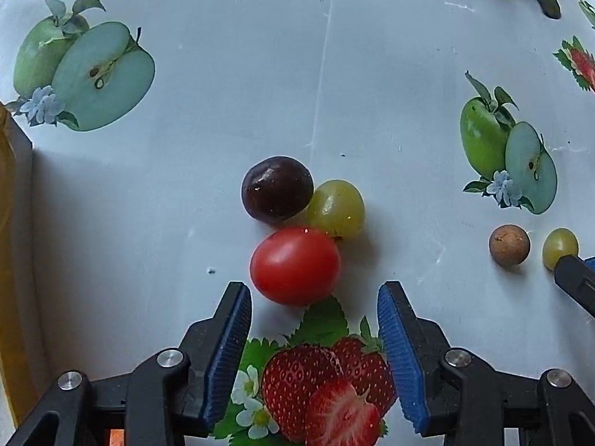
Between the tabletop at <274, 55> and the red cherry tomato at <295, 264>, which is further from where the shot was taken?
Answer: The tabletop
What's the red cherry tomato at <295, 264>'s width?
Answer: Approximately 1.2 in
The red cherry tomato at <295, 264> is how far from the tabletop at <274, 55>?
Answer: Approximately 4.1 in
